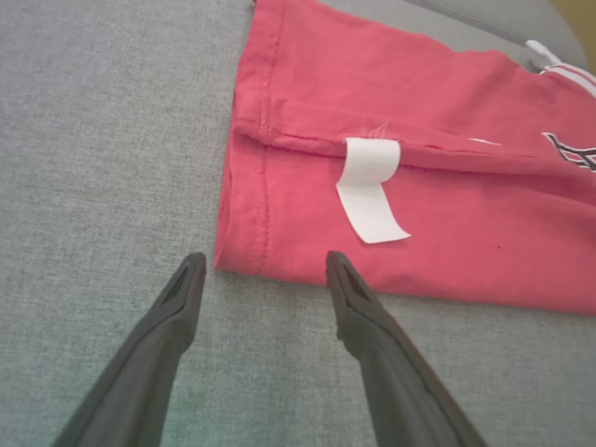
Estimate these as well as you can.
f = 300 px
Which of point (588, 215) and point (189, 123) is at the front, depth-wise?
That's point (189, 123).

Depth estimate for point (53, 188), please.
Looks like 10.9 centimeters.

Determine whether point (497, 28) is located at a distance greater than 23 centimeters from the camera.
yes

